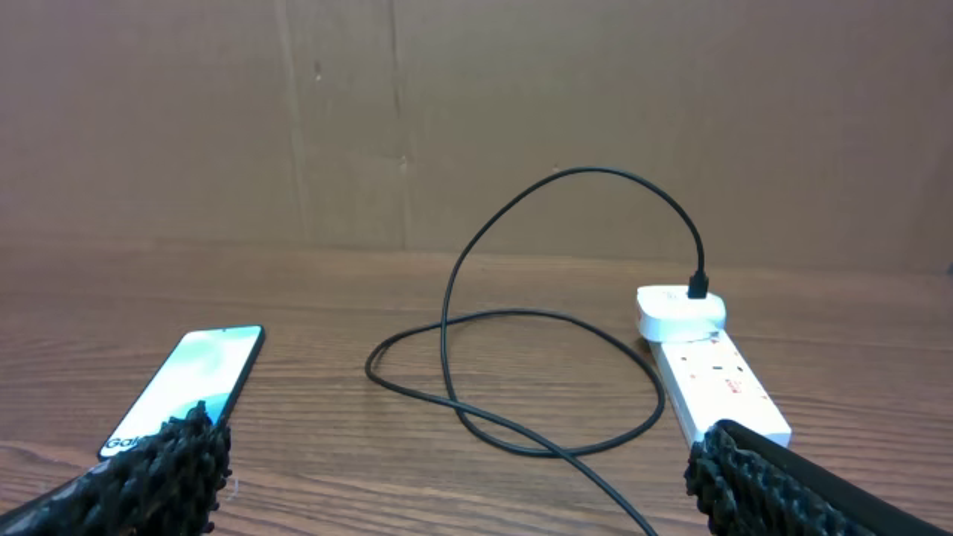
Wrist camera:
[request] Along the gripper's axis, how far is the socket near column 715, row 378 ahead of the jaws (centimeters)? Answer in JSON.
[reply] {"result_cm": 22.3}
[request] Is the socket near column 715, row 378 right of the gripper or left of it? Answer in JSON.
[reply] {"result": "right"}
